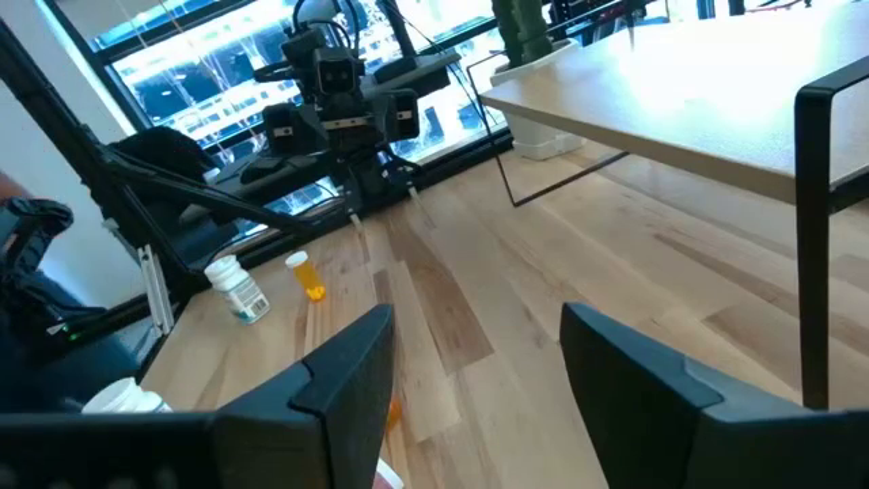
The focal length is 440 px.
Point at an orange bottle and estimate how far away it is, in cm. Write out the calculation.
Location: (296, 262)
Edges: (292, 254), (322, 297)
Size in pixels = sqrt((322 - 292)**2 + (297 - 254)**2) = 52 px
True size ~ 6.5 cm
Distance from the camera = focal length * true size / size in pixels = 440 * 6.5 / 52 = 55.0 cm
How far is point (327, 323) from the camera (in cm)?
48.7
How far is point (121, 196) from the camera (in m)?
0.649
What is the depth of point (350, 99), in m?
0.553
